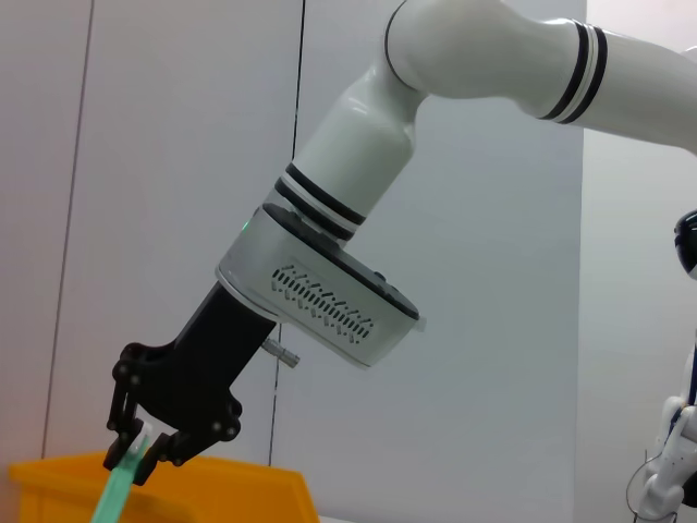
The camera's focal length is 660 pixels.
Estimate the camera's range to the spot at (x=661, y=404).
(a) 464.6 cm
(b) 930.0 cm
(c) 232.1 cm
c
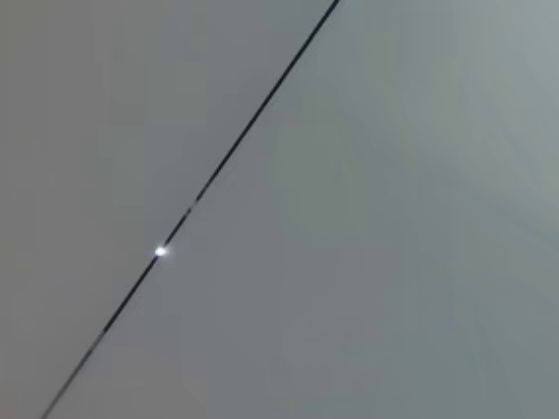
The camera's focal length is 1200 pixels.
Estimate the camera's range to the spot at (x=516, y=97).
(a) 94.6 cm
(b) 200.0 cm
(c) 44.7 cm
a
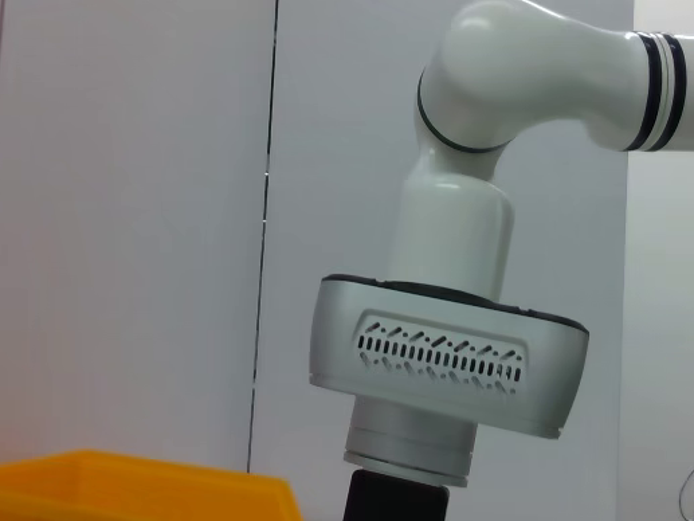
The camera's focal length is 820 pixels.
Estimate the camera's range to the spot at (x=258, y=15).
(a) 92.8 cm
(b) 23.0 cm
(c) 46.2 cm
a
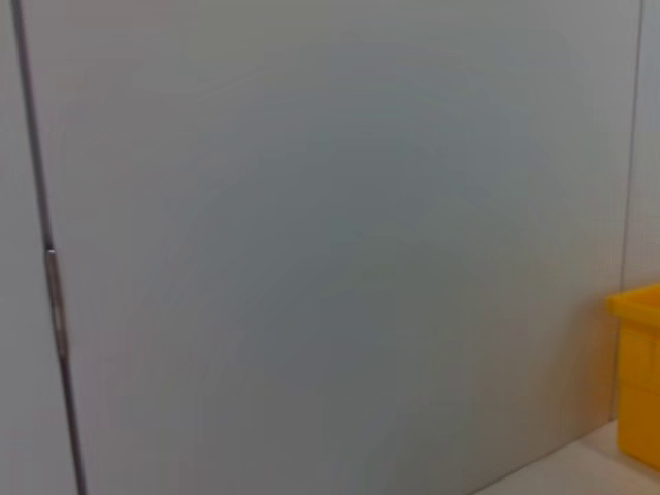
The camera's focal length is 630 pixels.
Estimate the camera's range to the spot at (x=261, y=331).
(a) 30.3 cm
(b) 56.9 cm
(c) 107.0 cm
a
